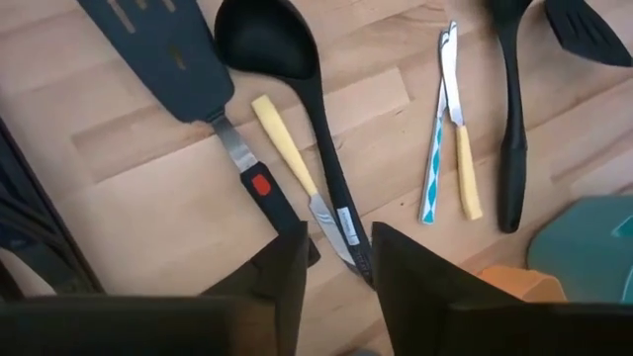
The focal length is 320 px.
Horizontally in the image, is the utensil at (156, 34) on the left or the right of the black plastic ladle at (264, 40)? left
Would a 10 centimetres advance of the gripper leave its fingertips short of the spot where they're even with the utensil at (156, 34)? yep
